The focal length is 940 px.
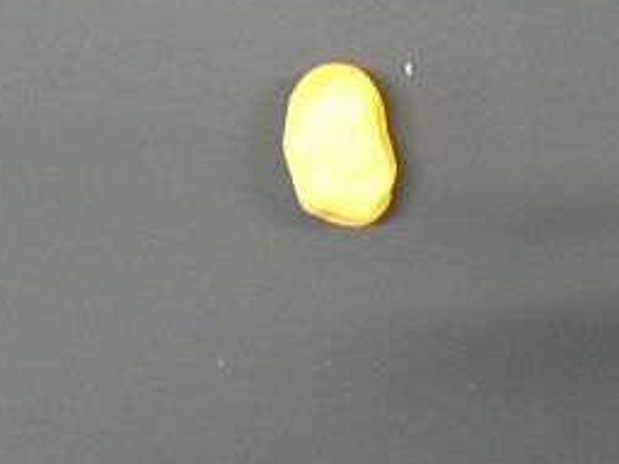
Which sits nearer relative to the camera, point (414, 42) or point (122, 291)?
point (414, 42)

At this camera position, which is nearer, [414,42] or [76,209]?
[414,42]

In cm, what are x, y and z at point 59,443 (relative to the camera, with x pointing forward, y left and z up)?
(63.0, 16.3, -13.9)

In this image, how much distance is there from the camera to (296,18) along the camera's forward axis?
55.2 cm

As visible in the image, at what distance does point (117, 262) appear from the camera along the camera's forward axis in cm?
59.7

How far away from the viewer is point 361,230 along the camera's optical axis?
0.58m

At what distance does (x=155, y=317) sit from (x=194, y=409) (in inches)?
2.61

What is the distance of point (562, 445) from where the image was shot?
1.981ft

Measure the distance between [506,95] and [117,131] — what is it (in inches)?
9.28

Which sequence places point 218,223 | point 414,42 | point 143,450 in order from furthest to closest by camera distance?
point 143,450 → point 218,223 → point 414,42

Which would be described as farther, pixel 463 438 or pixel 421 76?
pixel 463 438

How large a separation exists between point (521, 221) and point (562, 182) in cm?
3.4

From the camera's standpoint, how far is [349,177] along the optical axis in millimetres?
534

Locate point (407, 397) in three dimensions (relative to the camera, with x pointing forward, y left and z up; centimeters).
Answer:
(60.4, -6.4, -10.7)

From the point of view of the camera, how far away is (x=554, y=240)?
0.57 metres

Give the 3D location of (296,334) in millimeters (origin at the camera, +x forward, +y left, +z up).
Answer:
(600, 7, -65)

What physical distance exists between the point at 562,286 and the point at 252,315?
195 mm

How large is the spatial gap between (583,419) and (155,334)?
28.1 cm

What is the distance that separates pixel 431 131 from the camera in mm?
562

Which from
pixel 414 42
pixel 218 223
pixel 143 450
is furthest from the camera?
pixel 143 450

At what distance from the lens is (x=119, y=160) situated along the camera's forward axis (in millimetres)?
581

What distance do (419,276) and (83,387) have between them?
229mm

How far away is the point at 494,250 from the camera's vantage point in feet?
1.89
